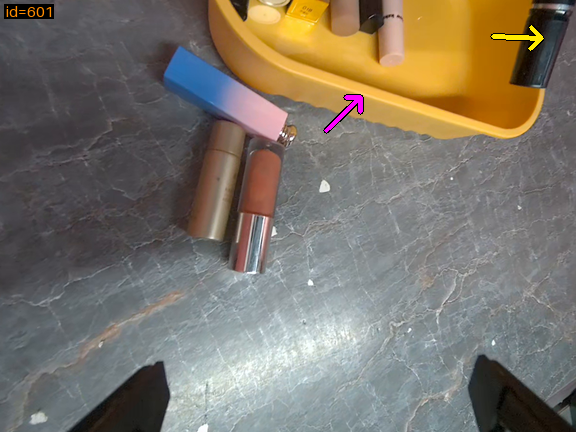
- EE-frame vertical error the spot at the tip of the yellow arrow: Up by 8.1 cm
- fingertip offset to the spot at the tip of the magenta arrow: Right by 2.2 cm / up by 5.4 cm / forward by 11.6 cm
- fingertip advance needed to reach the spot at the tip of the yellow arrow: 13.5 cm
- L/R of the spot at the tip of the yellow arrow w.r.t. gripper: Right
